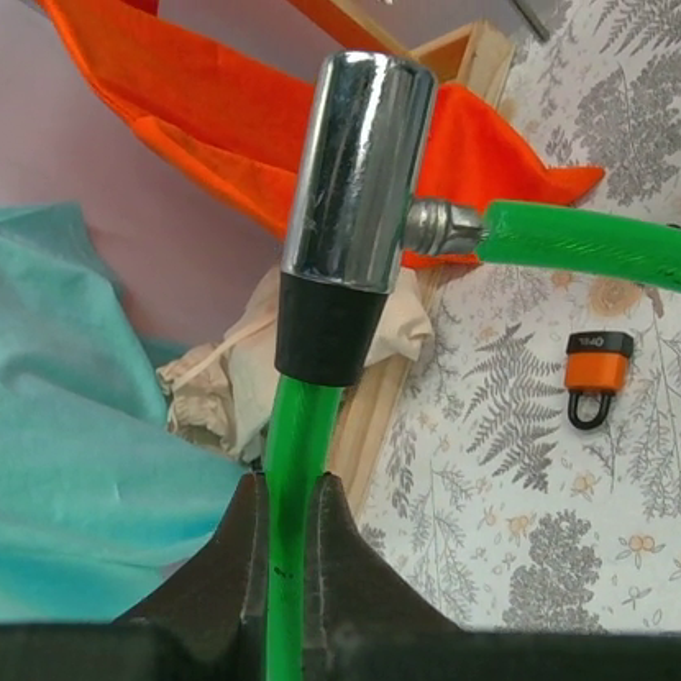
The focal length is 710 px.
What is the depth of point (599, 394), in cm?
52.1
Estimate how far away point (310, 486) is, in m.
0.139
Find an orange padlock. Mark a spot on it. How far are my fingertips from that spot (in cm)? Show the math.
Where the fingertips would meet: at (293, 488), depth ≈ 14.9 cm
Orange padlock: at (598, 350), depth ≈ 50.9 cm
Forward = object depth − fingertip depth = 50.9 − 14.9 = 36.0 cm
Right of the fingertips ≈ 21.5 cm
Down from the fingertips ≈ -5.4 cm
Distance = √(forward² + right² + down²) = √(36.0² + 21.5² + (-5.4)²) = 42.3 cm
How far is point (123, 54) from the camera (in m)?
0.562
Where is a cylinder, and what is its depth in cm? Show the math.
Position in the image: (374, 89)
Edges: (335, 284), (383, 54)
Apparent size = √((383 − 335)² + (284 − 54)²) = 235 px
Physical size ≈ 3.9 cm
Distance = focal length × physical size / apparent size = 710 × 3.9 / 235 = 11.8 cm
